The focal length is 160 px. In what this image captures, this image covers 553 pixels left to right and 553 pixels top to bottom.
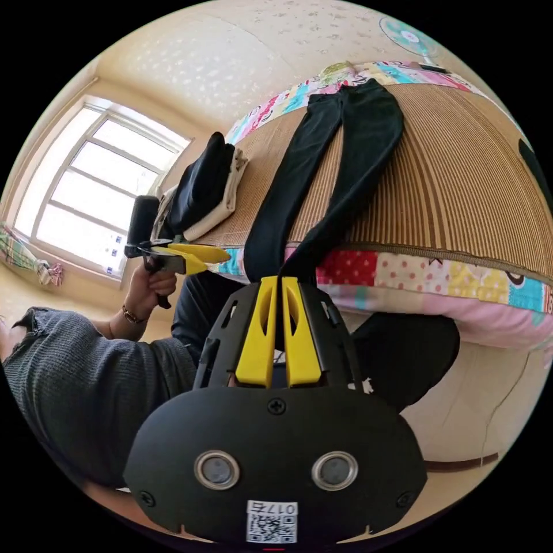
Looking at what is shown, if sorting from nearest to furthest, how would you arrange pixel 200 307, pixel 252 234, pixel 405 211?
pixel 405 211, pixel 252 234, pixel 200 307

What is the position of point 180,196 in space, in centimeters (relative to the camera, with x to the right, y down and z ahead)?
(-36.9, -32.0, 49.3)

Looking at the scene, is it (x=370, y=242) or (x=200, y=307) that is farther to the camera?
(x=200, y=307)

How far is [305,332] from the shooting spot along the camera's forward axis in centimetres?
7.7

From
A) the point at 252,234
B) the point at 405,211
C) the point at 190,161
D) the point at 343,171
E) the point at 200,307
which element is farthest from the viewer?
the point at 190,161

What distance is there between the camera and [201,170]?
39.3 centimetres

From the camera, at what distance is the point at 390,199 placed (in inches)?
7.87

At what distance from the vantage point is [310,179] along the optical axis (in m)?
0.310

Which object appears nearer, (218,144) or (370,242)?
(370,242)

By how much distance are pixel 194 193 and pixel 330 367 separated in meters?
0.516

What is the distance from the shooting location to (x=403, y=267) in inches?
6.89

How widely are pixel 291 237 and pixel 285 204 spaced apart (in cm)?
9.0

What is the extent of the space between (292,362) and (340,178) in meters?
0.324

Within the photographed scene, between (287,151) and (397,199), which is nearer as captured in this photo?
(397,199)

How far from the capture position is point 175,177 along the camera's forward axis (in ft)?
4.006

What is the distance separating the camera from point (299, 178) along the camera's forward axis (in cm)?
32.5

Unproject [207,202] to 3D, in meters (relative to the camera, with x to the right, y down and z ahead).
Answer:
(-0.216, -0.240, 0.427)

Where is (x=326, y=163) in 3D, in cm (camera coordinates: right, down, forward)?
(10.8, -26.6, 29.9)

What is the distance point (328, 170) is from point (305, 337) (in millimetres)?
355

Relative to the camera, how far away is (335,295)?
0.820 ft

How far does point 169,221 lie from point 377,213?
2.137 ft

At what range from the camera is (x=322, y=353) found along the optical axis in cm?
6.6

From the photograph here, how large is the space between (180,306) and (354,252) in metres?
0.554
